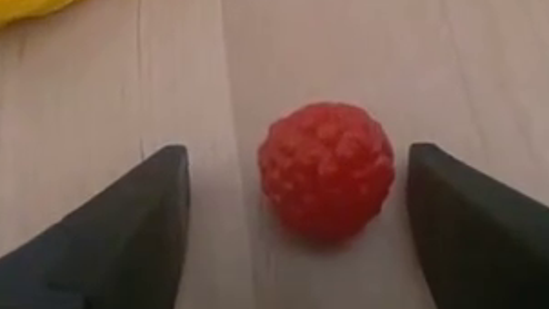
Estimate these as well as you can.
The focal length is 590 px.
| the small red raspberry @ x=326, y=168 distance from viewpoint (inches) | 4 |
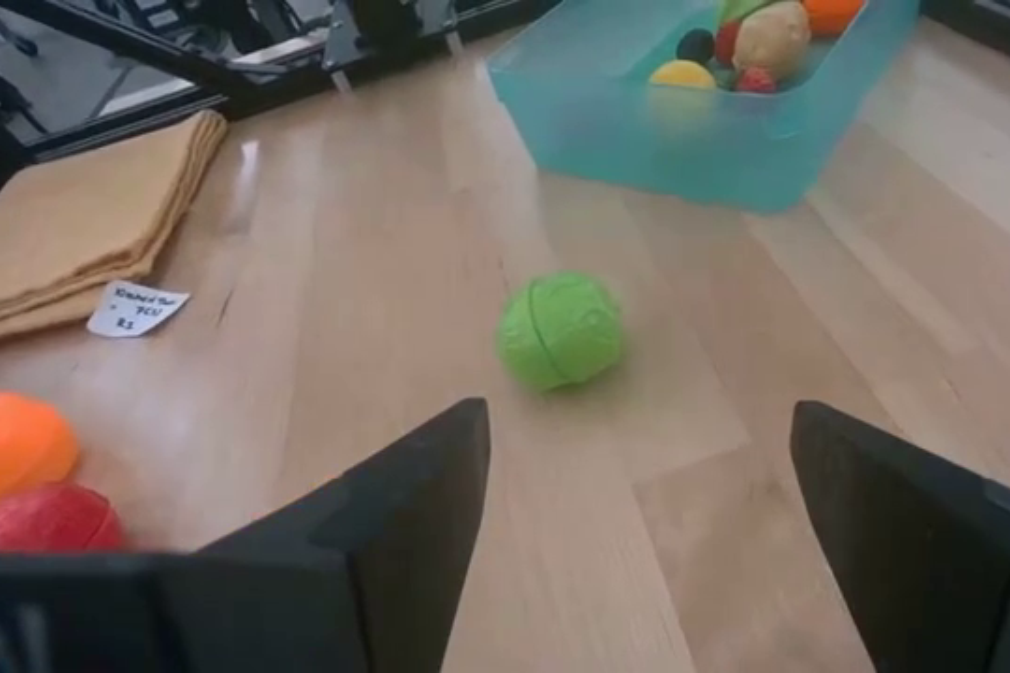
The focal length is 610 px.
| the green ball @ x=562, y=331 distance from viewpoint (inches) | 9 |
